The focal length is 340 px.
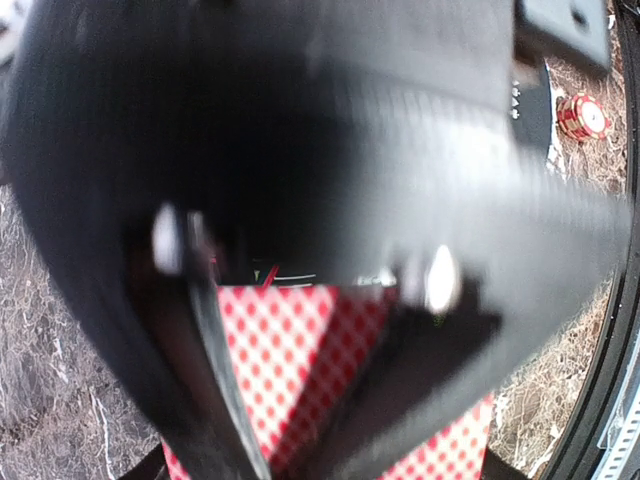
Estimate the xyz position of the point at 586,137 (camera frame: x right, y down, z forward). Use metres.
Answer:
(0.236, -0.089, 0.218)

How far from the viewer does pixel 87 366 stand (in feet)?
0.827

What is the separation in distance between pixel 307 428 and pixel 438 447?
2.4 centimetres

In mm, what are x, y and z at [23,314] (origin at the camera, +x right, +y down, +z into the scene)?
(-295, 75, 260)

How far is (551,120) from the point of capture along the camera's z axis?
235 millimetres

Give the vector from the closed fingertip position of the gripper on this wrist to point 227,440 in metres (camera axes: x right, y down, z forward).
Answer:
(-0.015, -0.025, -0.049)

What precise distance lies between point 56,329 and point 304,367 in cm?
32.2

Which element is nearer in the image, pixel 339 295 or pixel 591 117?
pixel 339 295

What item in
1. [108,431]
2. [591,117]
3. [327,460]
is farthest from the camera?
[108,431]

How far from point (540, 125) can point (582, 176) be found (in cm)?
6.0

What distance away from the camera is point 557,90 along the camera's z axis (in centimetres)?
23.6

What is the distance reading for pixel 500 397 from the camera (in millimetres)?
228

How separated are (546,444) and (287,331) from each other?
1.058ft

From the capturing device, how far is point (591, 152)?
0.232m

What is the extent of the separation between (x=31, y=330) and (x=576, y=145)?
0.548 metres

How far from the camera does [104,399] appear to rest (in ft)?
0.819

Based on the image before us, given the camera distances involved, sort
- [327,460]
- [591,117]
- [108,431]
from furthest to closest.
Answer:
[108,431] → [591,117] → [327,460]

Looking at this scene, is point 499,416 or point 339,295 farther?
point 499,416

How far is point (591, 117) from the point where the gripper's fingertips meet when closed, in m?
0.308

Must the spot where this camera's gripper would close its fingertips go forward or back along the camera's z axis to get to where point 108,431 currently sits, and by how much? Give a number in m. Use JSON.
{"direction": "forward", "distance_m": 0.156}

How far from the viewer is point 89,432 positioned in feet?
0.818

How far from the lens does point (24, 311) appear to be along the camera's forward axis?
0.853 feet

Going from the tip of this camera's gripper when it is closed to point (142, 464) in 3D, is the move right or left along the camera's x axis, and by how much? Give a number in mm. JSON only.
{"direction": "left", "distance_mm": 40}

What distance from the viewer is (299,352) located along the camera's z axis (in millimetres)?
52

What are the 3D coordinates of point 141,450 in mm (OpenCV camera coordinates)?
(-154, 190, 245)

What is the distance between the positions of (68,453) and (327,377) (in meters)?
0.384
